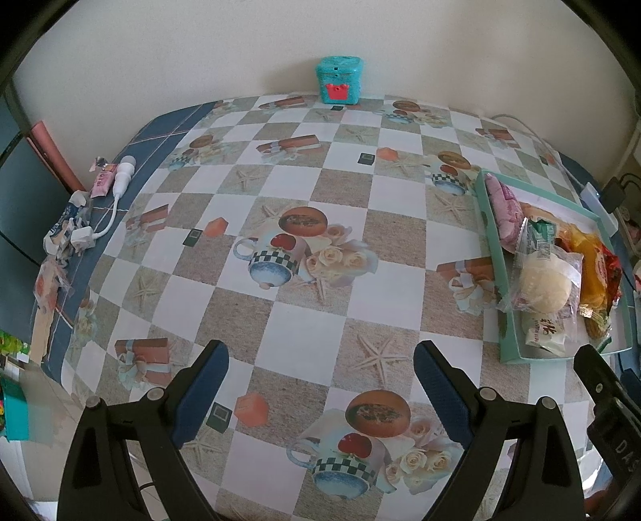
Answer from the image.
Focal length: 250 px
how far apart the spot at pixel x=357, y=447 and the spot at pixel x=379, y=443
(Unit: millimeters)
18
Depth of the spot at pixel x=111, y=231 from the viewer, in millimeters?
298
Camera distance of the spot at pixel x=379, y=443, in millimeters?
158
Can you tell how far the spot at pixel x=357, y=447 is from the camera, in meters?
0.159
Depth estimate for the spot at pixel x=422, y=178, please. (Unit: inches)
10.9
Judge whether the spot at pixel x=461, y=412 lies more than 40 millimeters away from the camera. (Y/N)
Y
